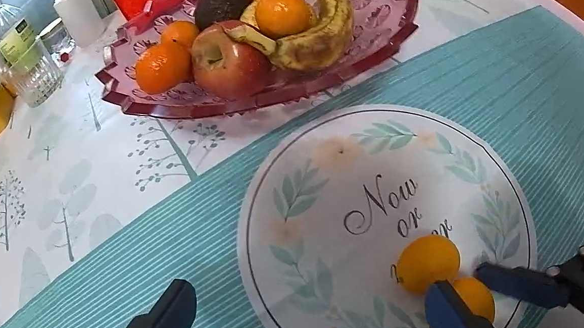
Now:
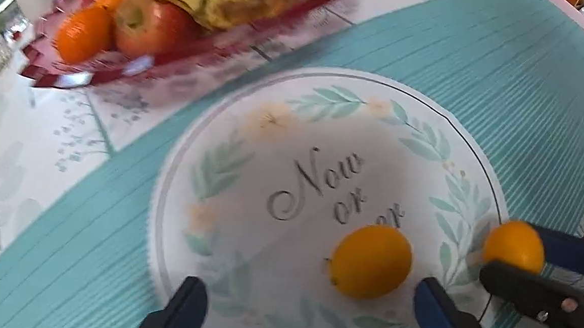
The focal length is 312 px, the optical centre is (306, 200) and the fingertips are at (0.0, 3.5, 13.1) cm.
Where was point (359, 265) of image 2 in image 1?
[422, 267]
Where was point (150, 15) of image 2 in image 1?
[229, 54]
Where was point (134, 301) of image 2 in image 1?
[225, 305]
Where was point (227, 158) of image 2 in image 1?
[304, 183]
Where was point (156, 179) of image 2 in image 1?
[242, 201]
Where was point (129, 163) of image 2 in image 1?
[213, 186]
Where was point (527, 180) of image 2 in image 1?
[550, 197]
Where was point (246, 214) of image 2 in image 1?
[326, 229]
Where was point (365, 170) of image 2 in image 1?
[419, 193]
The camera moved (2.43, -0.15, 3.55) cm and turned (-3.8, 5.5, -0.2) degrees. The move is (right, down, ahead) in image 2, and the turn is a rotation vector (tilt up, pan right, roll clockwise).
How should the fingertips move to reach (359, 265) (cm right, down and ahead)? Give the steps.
Match in image 1: (422, 267)
Lens distortion: too large to triangulate
Estimated depth ≈ 12.1 cm
Right of the camera = (x - centre x) · depth / focal length = (359 - 306) · 12.1 / 312 = 2.1 cm
Down from the camera = (y - centre y) · depth / focal length = (265 - 200) · 12.1 / 312 = 2.5 cm
Offset = (right, down, depth) - fingertips = (2.1, 2.5, 12.1) - (0.0, 3.5, 13.1) = (2.1, -1.0, -1.0) cm
Is that point where the fingertips would close? maybe
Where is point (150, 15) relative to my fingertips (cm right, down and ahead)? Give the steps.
Match in image 1: (229, 54)
Lens distortion: too large to triangulate
Estimated depth ≈ 15.1 cm
Right of the camera ≈ -9.7 cm
Down from the camera ≈ -11.5 cm
Offset = (right, down, depth) - fingertips = (-9.7, -11.5, 15.1) - (0.0, 3.5, 13.1) = (-9.7, -15.0, 2.0) cm
Is that point where the fingertips would close? no
